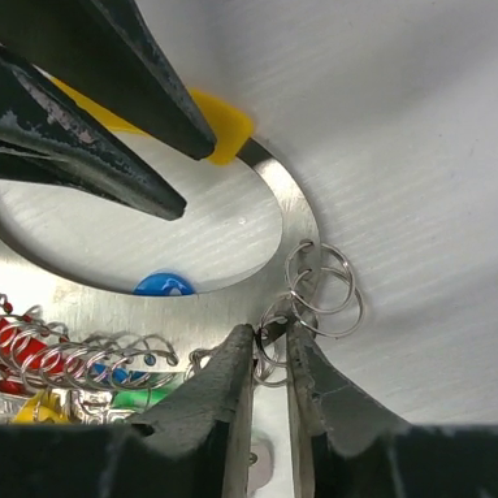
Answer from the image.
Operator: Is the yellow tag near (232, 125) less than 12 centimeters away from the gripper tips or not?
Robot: Yes
